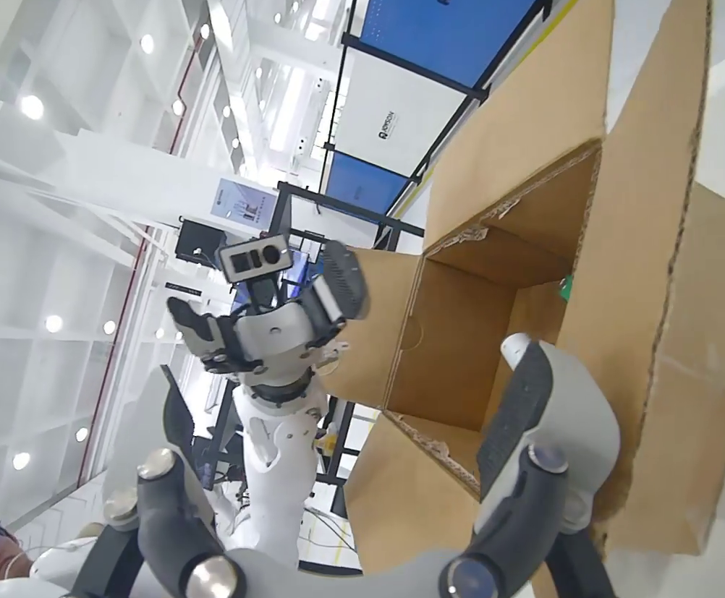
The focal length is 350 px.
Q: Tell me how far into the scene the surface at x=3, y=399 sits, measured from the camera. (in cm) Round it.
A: 341
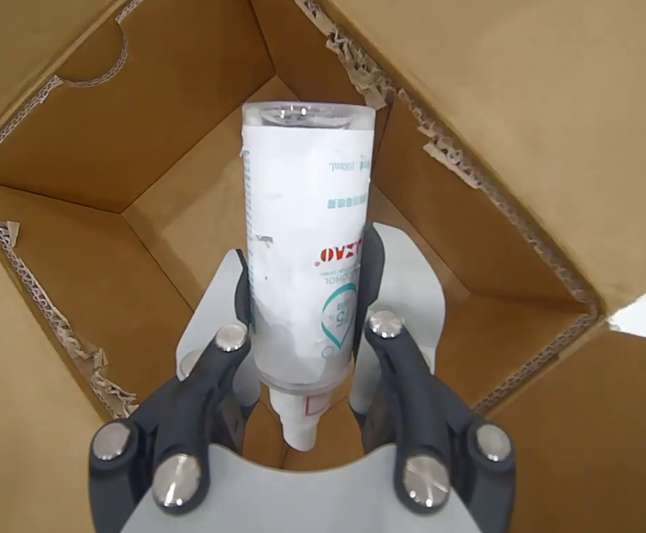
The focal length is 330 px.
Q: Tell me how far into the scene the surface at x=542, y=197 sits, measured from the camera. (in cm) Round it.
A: 15
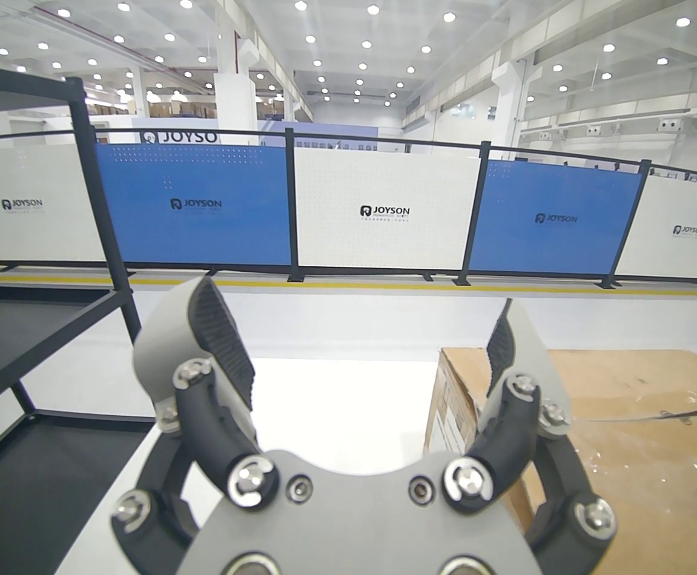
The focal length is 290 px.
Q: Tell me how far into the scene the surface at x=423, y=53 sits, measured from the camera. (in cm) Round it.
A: 539
